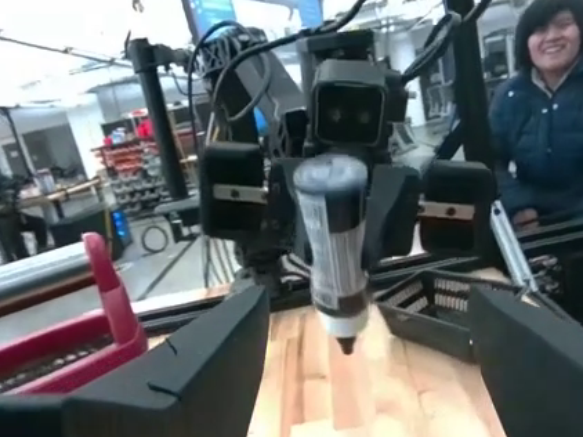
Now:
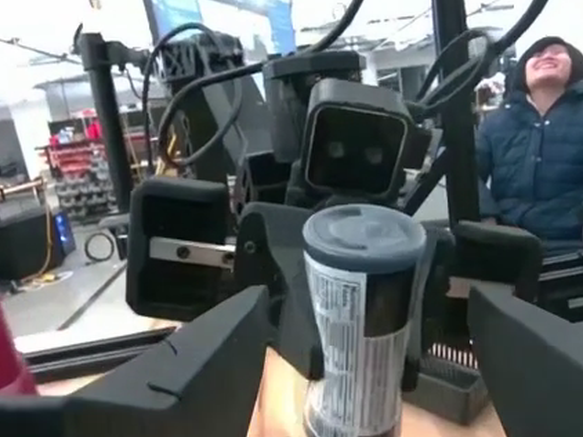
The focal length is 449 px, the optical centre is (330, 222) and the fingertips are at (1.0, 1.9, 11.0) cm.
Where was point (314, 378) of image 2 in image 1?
[309, 263]
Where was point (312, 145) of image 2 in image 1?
[318, 112]
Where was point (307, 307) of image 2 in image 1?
[302, 222]
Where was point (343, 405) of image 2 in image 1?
[325, 278]
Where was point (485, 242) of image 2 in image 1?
[447, 175]
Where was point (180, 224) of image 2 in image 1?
[231, 175]
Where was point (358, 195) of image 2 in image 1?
[353, 146]
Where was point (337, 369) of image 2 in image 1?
[318, 256]
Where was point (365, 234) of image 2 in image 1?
[329, 169]
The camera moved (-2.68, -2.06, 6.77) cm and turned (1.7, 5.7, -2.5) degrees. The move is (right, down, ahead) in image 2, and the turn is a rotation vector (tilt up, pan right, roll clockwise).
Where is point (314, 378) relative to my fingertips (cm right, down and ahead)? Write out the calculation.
In image 1: (309, 263)
Lens distortion: small
Corrected for the turn = (309, 263) rotated by (-1.7, -5.7, 2.5) degrees = (262, 275)
Parallax in y = 275 - 378 = -103 px
Pixels from centre = 275 - 222 = 53 px
Depth = (focal length * move down - pixels from centre * move ahead) / parallax = (449 * (-2.06) - 53 * 6.77) / (-103) = (-924.94 - 358.81) / (-103) = -1283.75 / (-103) = 12.5 cm
Right of the camera = (x - centre x) * depth / focal length = (314 - 330) * 12.5 / 449 = -0.4 cm
Down from the camera = (y - centre y) * depth / focal length = (378 - 222) * 12.5 / 449 = 4.3 cm
From the fingertips = (right, down, depth) - fingertips = (-0.4, 4.3, 12.5) - (1.0, 1.9, 11.0) = (-1.4, 2.4, 1.5) cm
Between the fingers? no
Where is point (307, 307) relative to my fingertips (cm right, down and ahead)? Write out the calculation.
In image 1: (302, 222)
Lens distortion: small
Corrected for the turn = (302, 222) rotated by (-1.7, -5.7, 2.5) degrees = (256, 233)
Parallax in y = 233 - 307 = -74 px
Pixels from centre = 233 - 222 = 11 px
Depth = (focal length * move down - pixels from centre * move ahead) / parallax = (449 * (-2.06) - 11 * 6.77) / (-74) = (-924.94 - 74.47) / (-74) = -999.41 / (-74) = 13.5 cm
Right of the camera = (x - centre x) * depth / focal length = (307 - 330) * 13.5 / 449 = -0.7 cm
Down from the camera = (y - centre y) * depth / focal length = (307 - 222) * 13.5 / 449 = 2.6 cm
From the fingertips = (right, down, depth) - fingertips = (-0.7, 2.6, 13.5) - (1.0, 1.9, 11.0) = (-1.7, 0.7, 2.5) cm
Between the fingers? no
